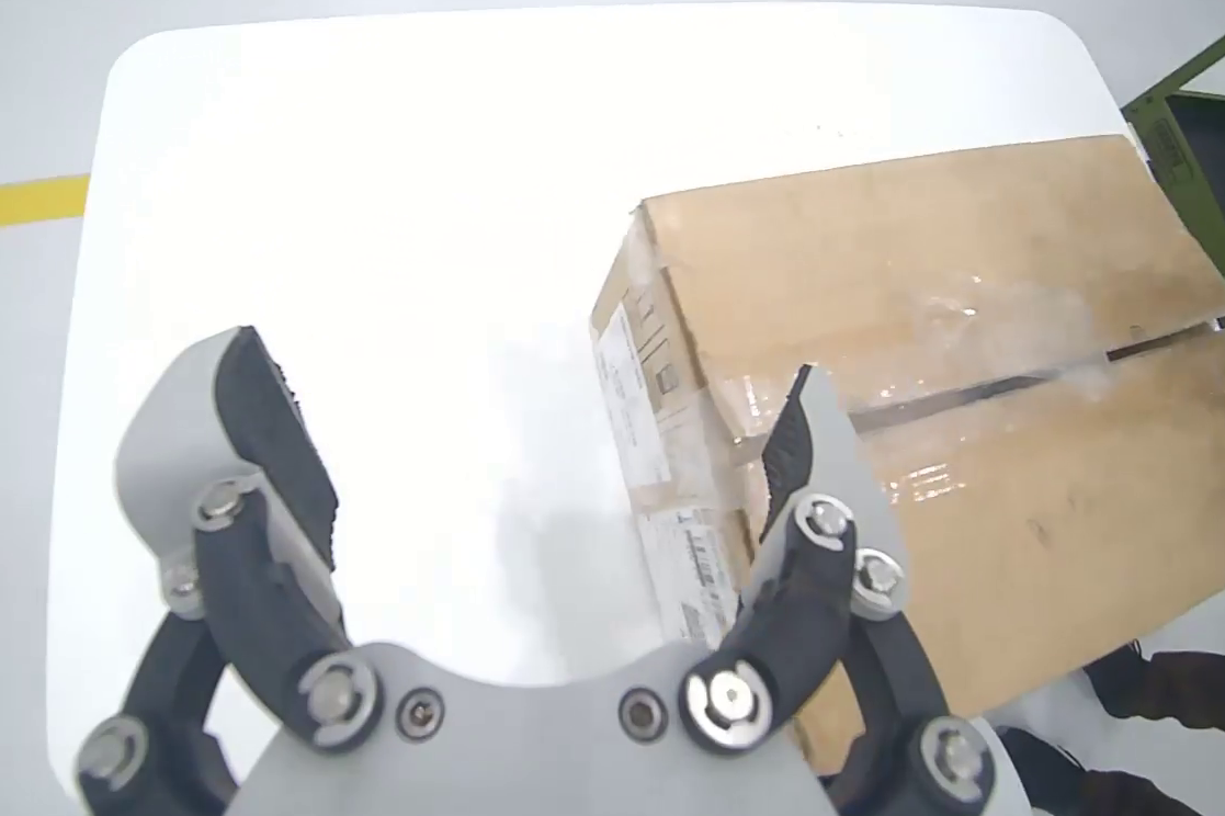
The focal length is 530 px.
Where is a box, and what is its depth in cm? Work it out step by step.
Position in the image: (1008, 317)
Opposite edges: (898, 160), (979, 712)
Apparent span = √((979 - 898)² + (712 - 160)²) = 558 px
Physical span ≈ 25.4 cm
Depth = focal length × physical span / apparent span = 530 × 25.4 / 558 = 24.1 cm
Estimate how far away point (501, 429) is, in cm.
37.3
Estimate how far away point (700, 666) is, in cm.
6.2
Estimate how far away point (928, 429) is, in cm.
22.3
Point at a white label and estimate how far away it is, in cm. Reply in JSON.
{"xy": [695, 595], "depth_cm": 26.4}
